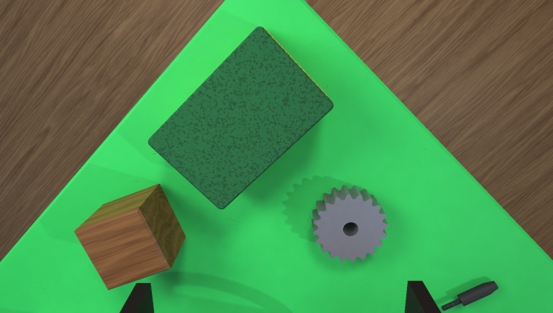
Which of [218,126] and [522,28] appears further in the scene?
[522,28]

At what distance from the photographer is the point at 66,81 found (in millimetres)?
1011

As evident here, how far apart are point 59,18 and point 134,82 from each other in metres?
0.23

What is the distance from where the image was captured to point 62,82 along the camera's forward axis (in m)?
1.01

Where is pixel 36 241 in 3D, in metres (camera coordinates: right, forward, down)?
(-0.168, 0.276, 0.059)

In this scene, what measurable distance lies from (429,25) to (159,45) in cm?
66.5

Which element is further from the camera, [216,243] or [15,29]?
[15,29]

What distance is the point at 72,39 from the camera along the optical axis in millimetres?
981

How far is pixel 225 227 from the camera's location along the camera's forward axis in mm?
270

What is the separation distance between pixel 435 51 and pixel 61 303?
954 mm

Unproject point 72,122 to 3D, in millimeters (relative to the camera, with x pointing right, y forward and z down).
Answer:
(-538, 1041, -89)

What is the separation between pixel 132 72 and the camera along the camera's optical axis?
39.43 inches

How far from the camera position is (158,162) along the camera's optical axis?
0.846 feet

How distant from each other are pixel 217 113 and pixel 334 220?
0.332 ft

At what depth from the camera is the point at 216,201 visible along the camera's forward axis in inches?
8.74

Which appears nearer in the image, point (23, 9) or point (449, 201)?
point (449, 201)

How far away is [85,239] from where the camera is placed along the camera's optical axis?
8.95 inches
